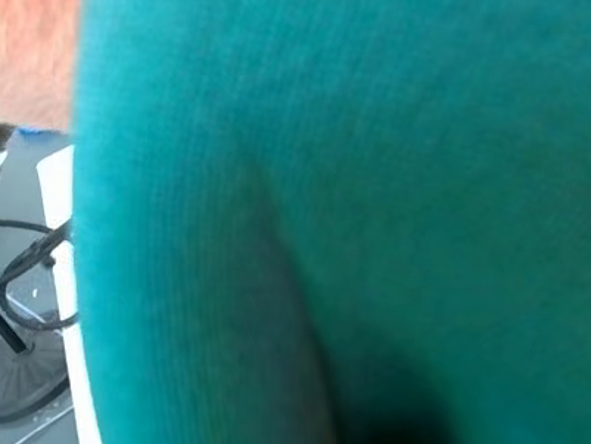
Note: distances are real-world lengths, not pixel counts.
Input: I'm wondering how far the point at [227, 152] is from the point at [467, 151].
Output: 0.022 m
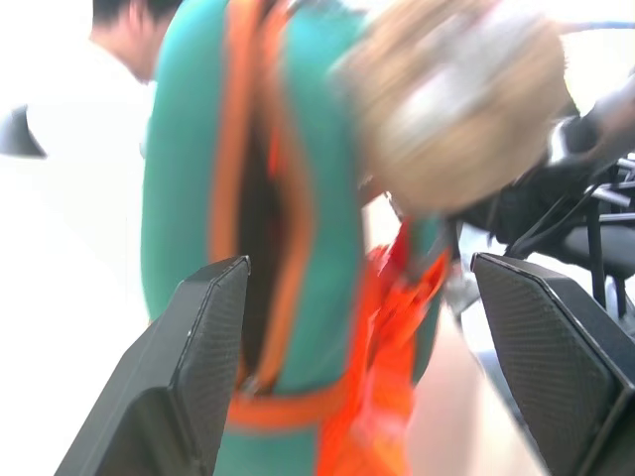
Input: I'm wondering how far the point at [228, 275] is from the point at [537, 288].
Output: 0.062 m
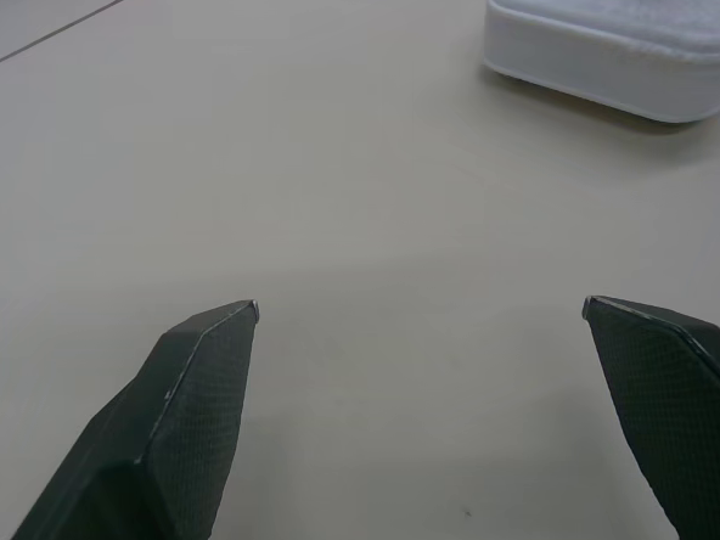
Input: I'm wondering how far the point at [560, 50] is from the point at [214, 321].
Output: 0.135 m
